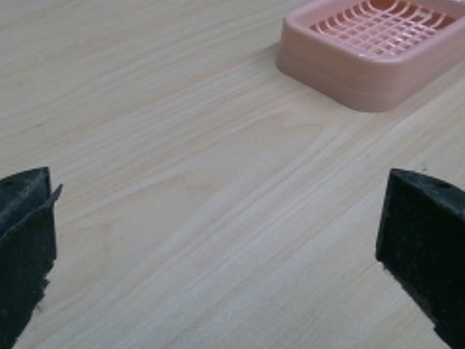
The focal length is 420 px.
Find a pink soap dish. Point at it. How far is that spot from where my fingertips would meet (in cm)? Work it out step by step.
Where the fingertips would meet: at (216, 193), depth: about 11.4 cm
Pink soap dish: at (380, 35), depth: about 29.2 cm
Forward = object depth - fingertip depth = 29.2 - 11.4 = 17.8 cm
Right of the fingertips: about 13.0 cm
Down from the fingertips: about -9.8 cm
Straight-line distance = sqrt(forward^2 + right^2 + down^2) = sqrt(17.8^2 + 13.0^2 + (-9.8)^2) = 24.1 cm
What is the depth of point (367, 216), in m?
0.20
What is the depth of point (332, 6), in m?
0.30
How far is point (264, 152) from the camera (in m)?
0.23
